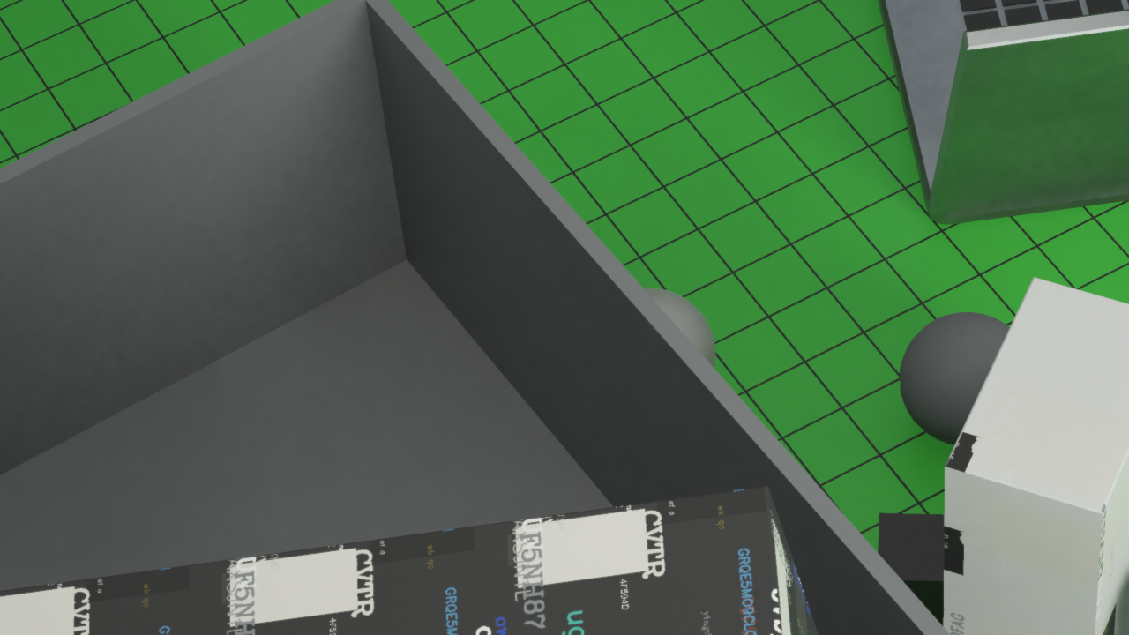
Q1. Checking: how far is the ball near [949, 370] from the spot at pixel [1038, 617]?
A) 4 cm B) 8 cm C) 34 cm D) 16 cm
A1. D)

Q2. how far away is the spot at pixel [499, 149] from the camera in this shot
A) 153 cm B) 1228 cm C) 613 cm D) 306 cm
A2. A)

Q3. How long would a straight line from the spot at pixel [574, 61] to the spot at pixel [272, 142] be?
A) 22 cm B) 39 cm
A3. A)

